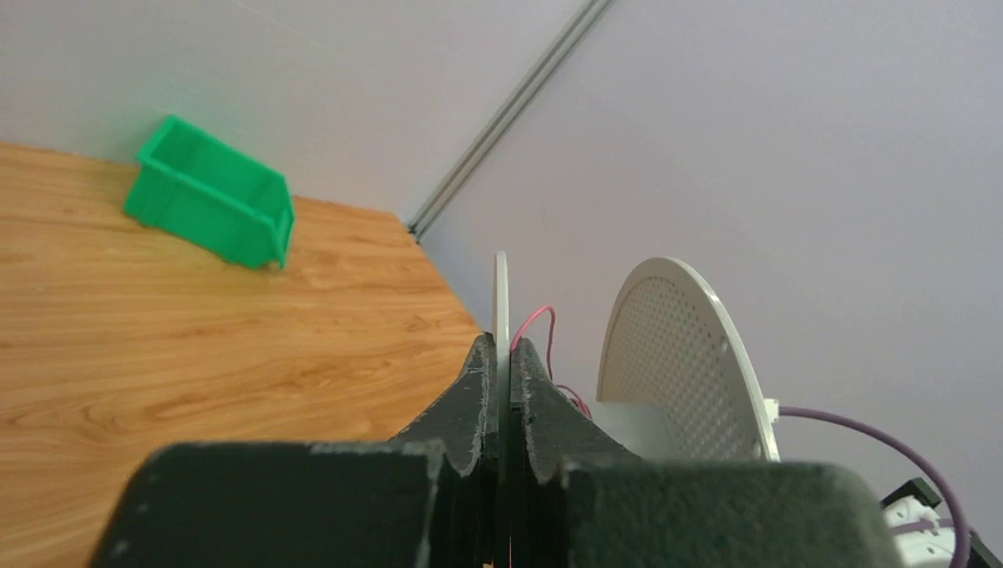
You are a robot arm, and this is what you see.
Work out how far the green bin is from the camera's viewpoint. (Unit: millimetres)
543

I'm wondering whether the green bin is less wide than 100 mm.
No.

